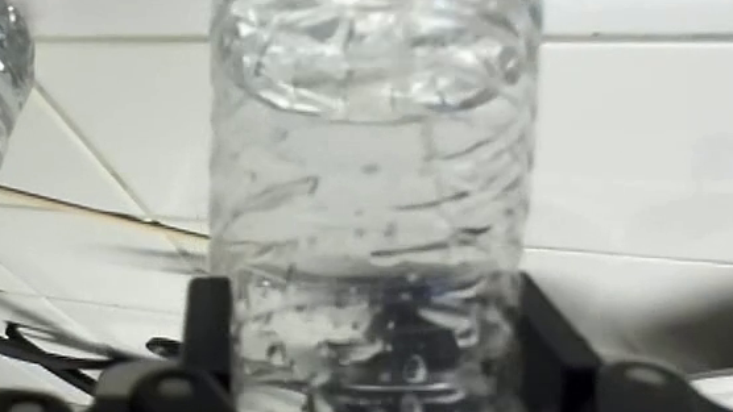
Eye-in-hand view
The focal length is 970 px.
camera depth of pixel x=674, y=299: 339 mm.
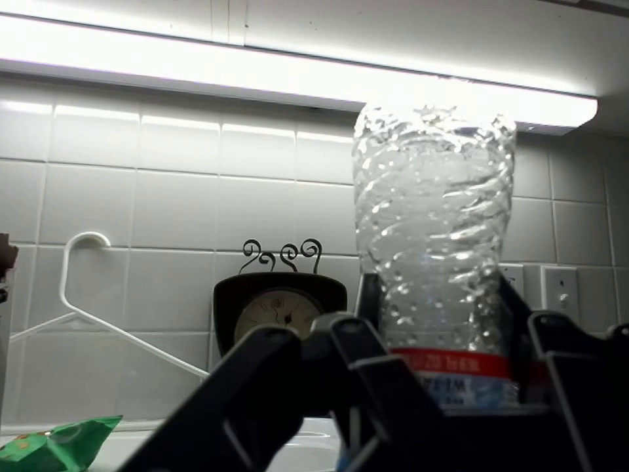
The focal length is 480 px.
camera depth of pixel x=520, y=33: 626 mm.
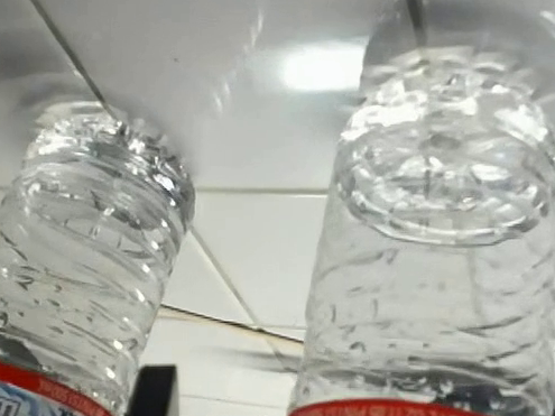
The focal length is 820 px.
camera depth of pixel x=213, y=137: 286 mm.
